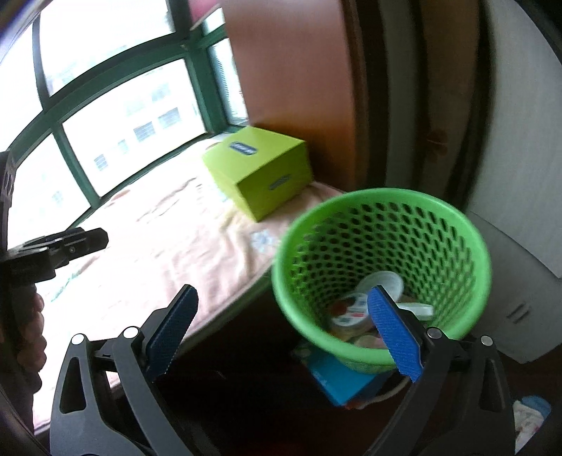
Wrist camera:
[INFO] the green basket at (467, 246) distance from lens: 20.3 cm
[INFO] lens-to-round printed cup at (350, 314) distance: 32.7 cm
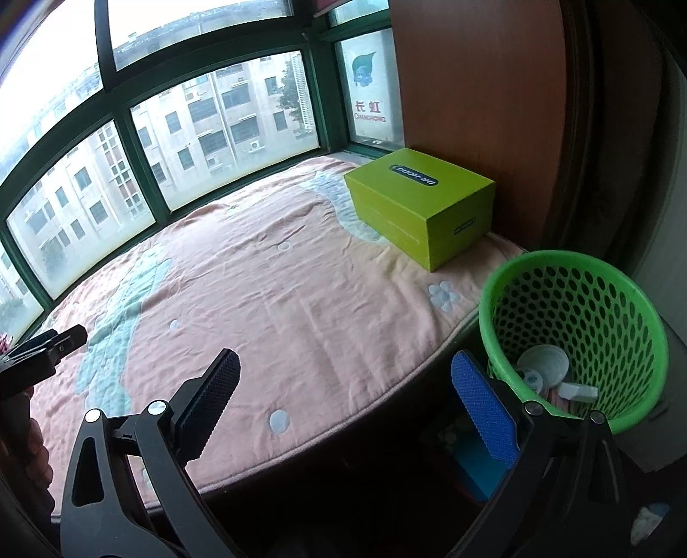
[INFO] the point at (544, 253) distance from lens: 29.2 cm
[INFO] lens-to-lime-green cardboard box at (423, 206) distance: 30.3 cm
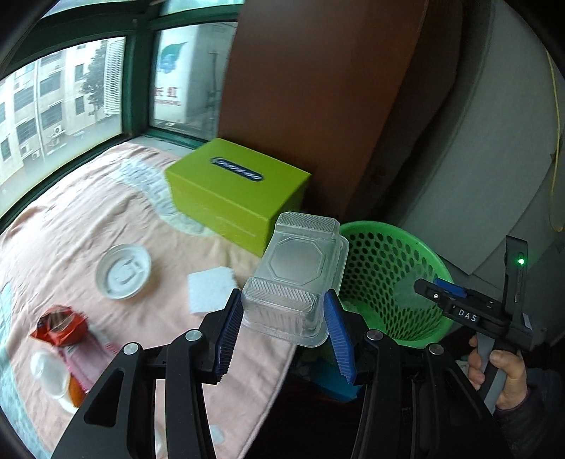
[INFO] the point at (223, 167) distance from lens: 32.7 cm
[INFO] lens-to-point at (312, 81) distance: 27.4 cm
